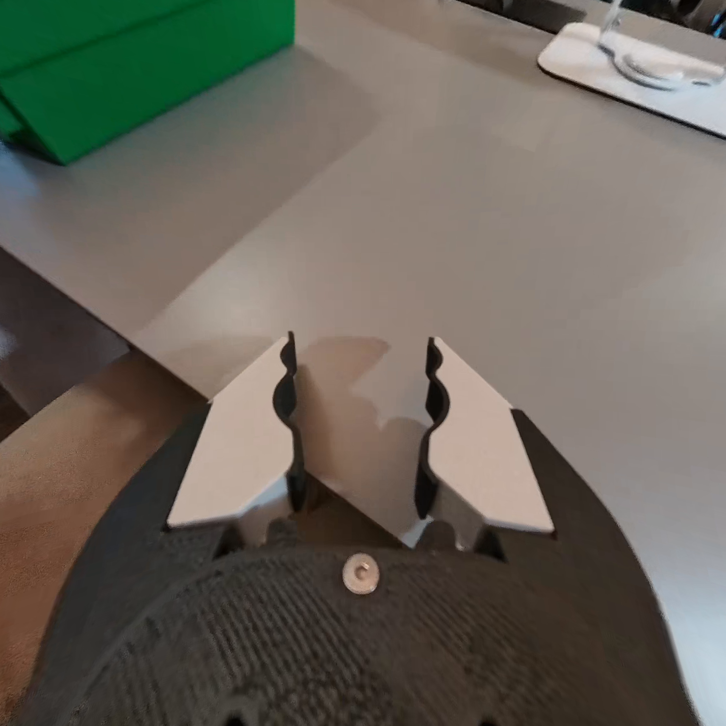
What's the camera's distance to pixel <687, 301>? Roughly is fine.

20cm

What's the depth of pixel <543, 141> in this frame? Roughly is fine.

27cm

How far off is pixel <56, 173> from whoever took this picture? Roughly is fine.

21cm

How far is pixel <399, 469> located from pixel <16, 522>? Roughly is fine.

19cm

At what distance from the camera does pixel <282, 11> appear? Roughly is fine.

29cm

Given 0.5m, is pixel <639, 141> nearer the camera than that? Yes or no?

Yes

